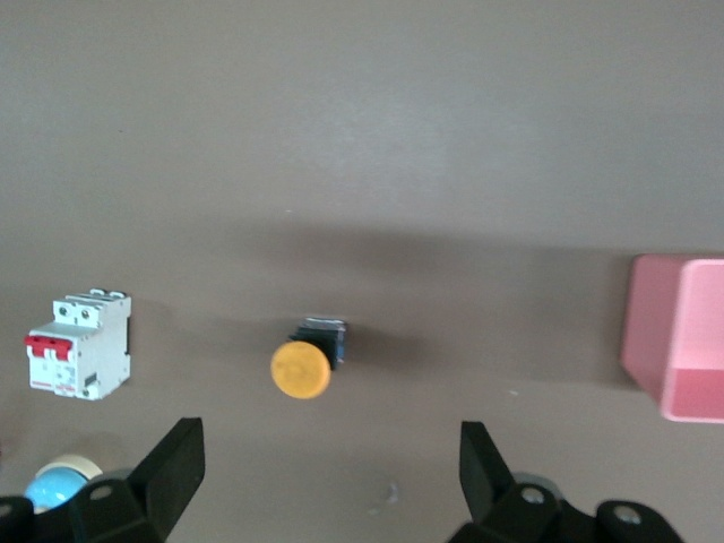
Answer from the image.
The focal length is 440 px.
**Reading this image like a line of Arabic text, which would you reach first, the yellow cap near [300, 367] or the red button near [39, 342]?**
the yellow cap

**If the image's left-right axis were reversed, which side of the red button near [39, 342] would the yellow cap near [300, 367] be on: right or left?**
left

**In which direction, left or right, would the pink bin near [672, 355] travel across the frame if it were brought toward the middle?**
left

